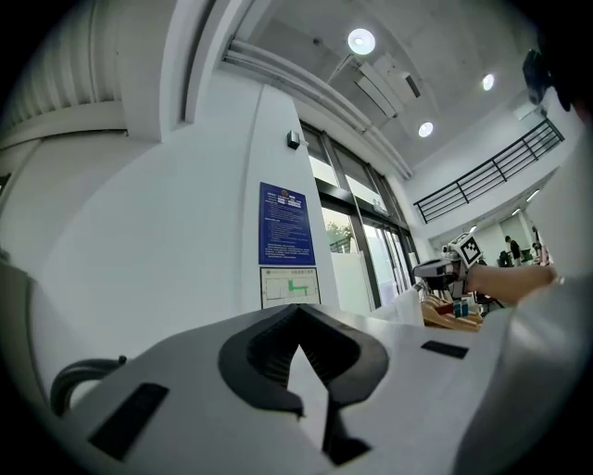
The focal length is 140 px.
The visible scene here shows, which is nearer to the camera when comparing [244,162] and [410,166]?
[244,162]

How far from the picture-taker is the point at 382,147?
3233mm

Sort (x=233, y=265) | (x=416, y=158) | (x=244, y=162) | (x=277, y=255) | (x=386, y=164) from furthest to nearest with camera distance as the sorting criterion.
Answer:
1. (x=416, y=158)
2. (x=386, y=164)
3. (x=244, y=162)
4. (x=277, y=255)
5. (x=233, y=265)

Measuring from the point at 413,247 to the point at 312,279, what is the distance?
4.03m

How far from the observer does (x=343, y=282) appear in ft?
4.21

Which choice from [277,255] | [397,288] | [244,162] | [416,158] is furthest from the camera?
[416,158]

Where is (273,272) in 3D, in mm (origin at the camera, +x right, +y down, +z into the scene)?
(-98, 152, 585)

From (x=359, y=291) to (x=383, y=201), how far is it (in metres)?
2.68

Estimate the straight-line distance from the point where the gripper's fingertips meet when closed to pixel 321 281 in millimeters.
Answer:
632

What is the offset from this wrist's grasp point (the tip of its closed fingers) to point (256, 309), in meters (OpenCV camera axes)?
(-0.162, 0.223, 0.378)

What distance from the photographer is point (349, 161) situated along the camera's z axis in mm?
3069

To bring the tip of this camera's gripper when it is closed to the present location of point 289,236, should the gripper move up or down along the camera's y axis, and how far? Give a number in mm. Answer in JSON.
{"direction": "up", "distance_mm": 57}

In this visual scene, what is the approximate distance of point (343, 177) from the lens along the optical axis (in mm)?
2010

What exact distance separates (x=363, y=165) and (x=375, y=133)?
0.94 meters

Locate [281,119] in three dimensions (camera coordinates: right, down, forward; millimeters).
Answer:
(-163, -1239, 1216)

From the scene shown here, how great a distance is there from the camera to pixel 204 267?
0.45 metres

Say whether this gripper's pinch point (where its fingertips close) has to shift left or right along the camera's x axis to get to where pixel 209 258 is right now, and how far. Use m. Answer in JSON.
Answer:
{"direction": "left", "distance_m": 0.333}

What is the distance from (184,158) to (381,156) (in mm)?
4621

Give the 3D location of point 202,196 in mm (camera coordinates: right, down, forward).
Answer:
(-419, -181, 542)

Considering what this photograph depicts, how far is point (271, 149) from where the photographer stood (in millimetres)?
909

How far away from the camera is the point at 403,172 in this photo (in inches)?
166.38

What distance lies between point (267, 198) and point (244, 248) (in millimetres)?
305

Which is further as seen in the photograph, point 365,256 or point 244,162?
point 365,256

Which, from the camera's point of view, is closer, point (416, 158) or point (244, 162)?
point (244, 162)

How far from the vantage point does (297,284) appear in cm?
62.4

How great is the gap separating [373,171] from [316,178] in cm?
307.4

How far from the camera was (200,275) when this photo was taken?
43.5cm
